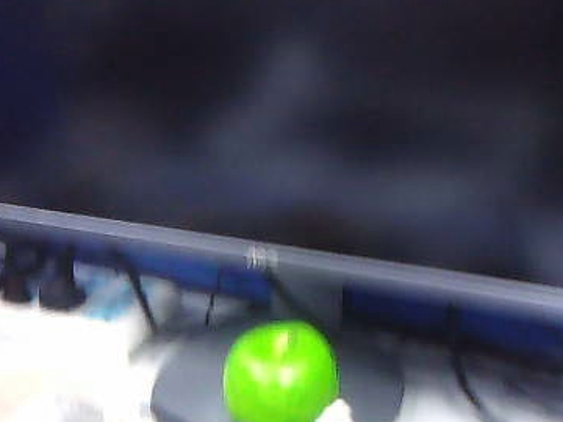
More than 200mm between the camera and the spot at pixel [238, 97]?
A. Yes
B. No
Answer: A.
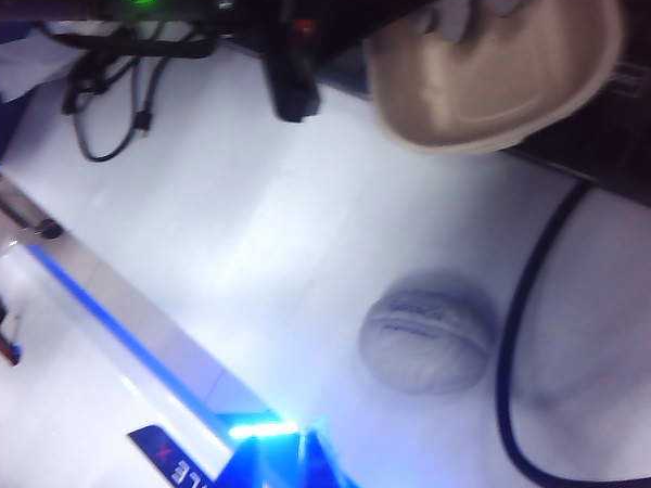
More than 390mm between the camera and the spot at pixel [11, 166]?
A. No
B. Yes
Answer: B.
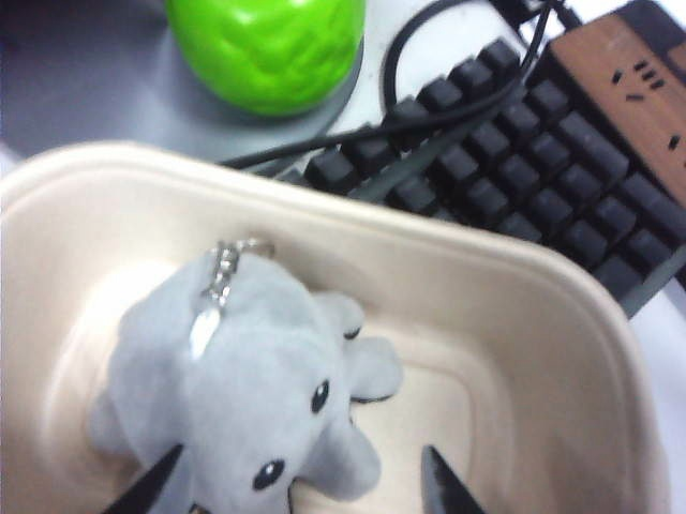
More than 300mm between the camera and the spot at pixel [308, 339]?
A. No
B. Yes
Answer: A.
